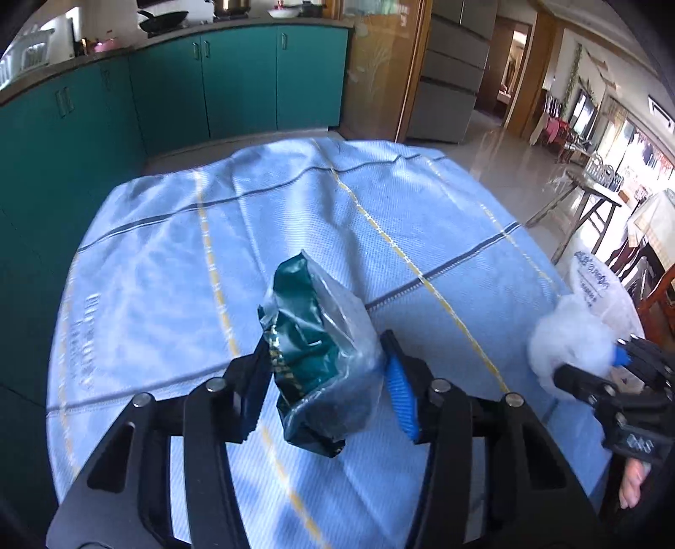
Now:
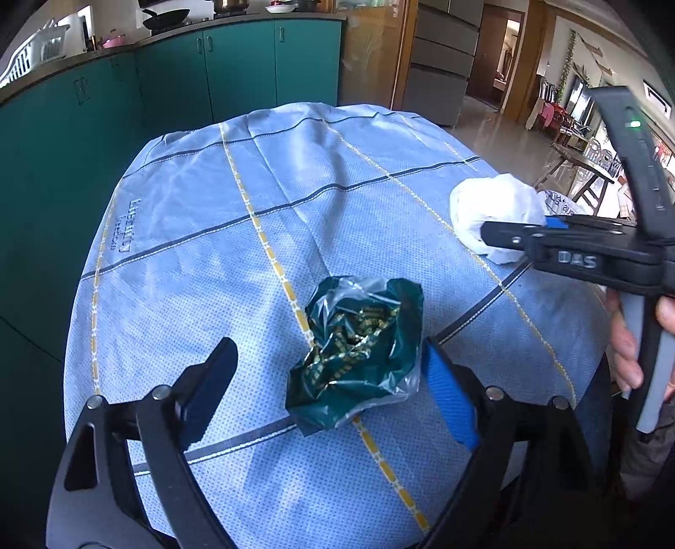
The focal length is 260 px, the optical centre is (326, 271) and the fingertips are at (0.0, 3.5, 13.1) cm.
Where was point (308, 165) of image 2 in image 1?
[310, 254]
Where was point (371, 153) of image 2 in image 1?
[396, 230]
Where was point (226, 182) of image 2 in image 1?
[199, 282]
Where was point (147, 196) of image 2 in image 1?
[106, 291]
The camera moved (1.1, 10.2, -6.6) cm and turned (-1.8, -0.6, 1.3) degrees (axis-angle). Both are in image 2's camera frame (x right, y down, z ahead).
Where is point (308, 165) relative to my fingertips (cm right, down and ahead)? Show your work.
In image 1: (310, 254)
Lens distortion: too large to triangulate
Estimated depth: about 26.6 cm
Right of the camera: about -2.0 cm
Down from the camera: about -11.6 cm
From the fingertips = (right, down, depth) - fingertips = (-2.0, -11.6, 26.6) - (0.0, 3.5, 13.1) = (-2.0, -15.1, 13.5) cm
Between the fingers? no
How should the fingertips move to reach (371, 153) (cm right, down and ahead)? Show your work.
In image 1: (396, 230)
Lens distortion: too large to triangulate
Estimated depth: about 30.0 cm
Right of the camera: about 5.6 cm
Down from the camera: about -14.9 cm
From the fingertips = (right, down, depth) - fingertips = (5.6, -14.9, 30.0) - (0.0, 3.5, 13.1) = (5.6, -18.4, 16.9) cm
Between the fingers? no
